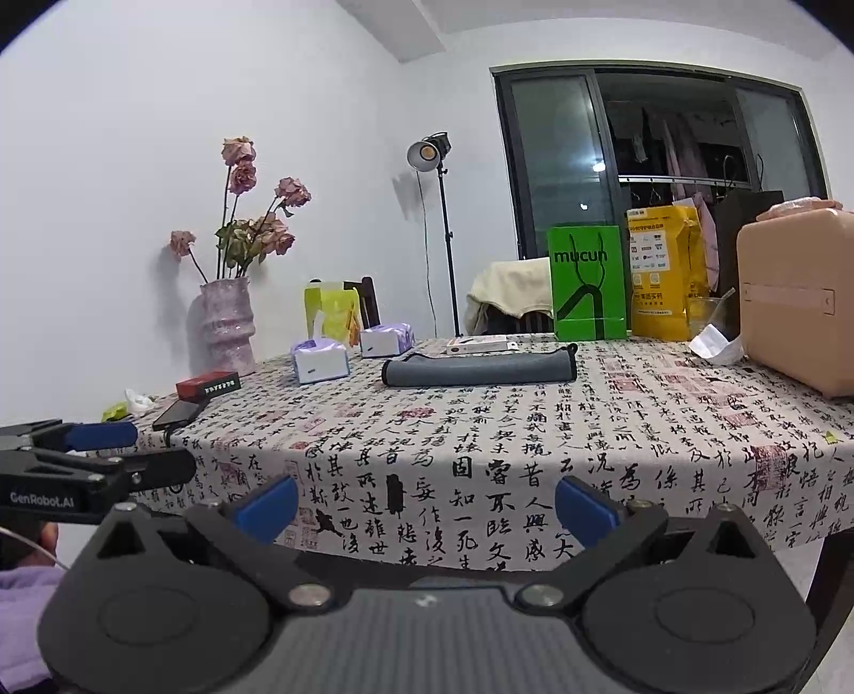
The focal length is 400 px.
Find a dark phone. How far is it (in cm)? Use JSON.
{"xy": [182, 413], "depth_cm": 54.9}
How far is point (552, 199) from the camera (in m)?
2.18
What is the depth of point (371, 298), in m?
1.67
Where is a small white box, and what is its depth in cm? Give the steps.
Location: (321, 357)
Edges: (292, 364), (347, 354)
Apparent size = √((347 − 292)² + (364 − 354)²) = 56 px
Actual size ≈ 10.2 cm
Distance = focal length × actual size / apparent size = 400 × 10.2 / 56 = 72.9 cm
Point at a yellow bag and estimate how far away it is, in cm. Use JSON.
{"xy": [665, 237], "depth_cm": 72.1}
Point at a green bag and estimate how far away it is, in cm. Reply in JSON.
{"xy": [585, 256], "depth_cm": 82.3}
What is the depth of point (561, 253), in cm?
84.1
